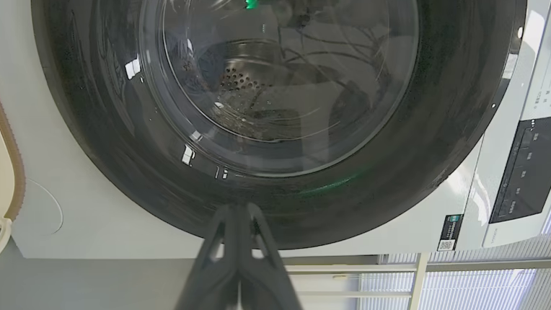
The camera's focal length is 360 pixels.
Question: Which is the more distant of pixel x=350, y=292 and pixel x=272, y=107?
Answer: Pixel x=350, y=292

Question: Measure how much further back pixel x=343, y=282 is relative to pixel x=284, y=233. Measure in meters.
Answer: 1.032 m

Question: I want to know how far pixel x=414, y=187 is from the camera. Measure in meters.
Answer: 0.393 m

Question: Pixel x=411, y=32 closer than 0.22 m to the lens?
Answer: No

Question: i need the depth for pixel x=388, y=131
Measure in meters.
Answer: 0.389 m

Question: How far from pixel x=350, y=292 is pixel x=343, y=282 (meters)?
Answer: 0.056 m

